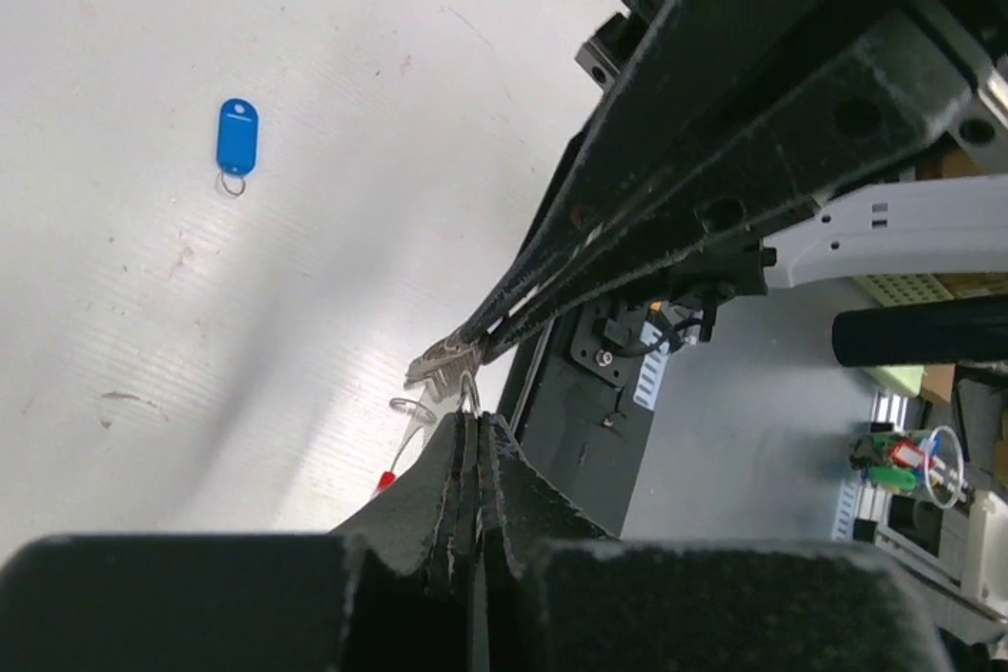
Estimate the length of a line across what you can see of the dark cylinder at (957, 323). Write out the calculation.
True span: about 6.5 cm
Edge pixels: (957, 300), (958, 362)
Span in the image = sqrt((958 - 957)^2 + (362 - 300)^2) = 62 px
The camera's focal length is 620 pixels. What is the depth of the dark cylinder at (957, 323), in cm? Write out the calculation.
Depth = focal length * true span / span in the image = 620 * 6.5 / 62 = 65.0 cm
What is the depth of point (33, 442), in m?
0.315
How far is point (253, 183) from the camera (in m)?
0.384
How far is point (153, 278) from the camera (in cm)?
35.0
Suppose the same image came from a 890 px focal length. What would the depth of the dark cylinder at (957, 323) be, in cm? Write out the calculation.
Depth = focal length * true span / span in the image = 890 * 6.5 / 62 = 93.3 cm
